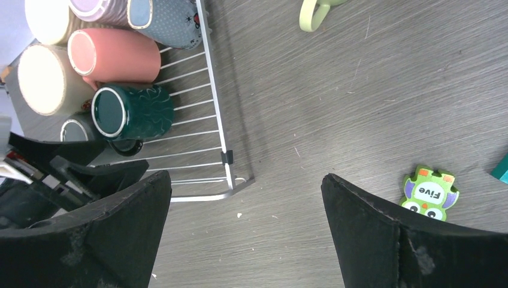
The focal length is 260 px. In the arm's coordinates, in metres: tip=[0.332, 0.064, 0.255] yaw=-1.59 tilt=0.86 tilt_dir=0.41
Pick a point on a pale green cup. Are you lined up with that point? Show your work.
Pale green cup: at (314, 12)
Spot straight below the gripper: (323, 142)
Gap right in the image ~ -0.002 m
Gap up in the image ~ 0.153 m
Image right, in the arm's axes = (cos(yaw), sin(yaw)) = (cos(-1.59), sin(-1.59)) = (-0.019, -1.000)
Image up, in the arm's axes = (-sin(yaw), cos(yaw)) = (1.000, -0.019)
Move = gap right * image right + gap up * image up = -0.002 * (-0.019, -1.000) + 0.153 * (1.000, -0.019) = (0.153, -0.001) m
New position = tip + move = (0.332, 0.064) + (0.153, -0.001) = (0.485, 0.063) m
Length of the move = sqrt(0.153**2 + (-0.001)**2) = 0.153 m
Lined up (within 0.02 m)? 0.153 >= 0.02, so no
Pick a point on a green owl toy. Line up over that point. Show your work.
Green owl toy: at (431, 192)
Spot straight below the gripper: (323, 142)
Gap right in the image ~ 0.130 m
Gap up in the image ~ -0.052 m
Image right, in the arm's axes = (cos(yaw), sin(yaw)) = (cos(-1.59), sin(-1.59)) = (-0.019, -1.000)
Image up, in the arm's axes = (-sin(yaw), cos(yaw)) = (1.000, -0.019)
Move = gap right * image right + gap up * image up = 0.130 * (-0.019, -1.000) + (-0.052) * (1.000, -0.019) = (-0.054, -0.129) m
New position = tip + move = (0.332, 0.064) + (-0.054, -0.129) = (0.278, -0.065) m
Length of the move = sqrt((-0.054)**2 + (-0.129)**2) = 0.140 m
Lined up before the move (within 0.02 m)? 0.140 >= 0.02, so no
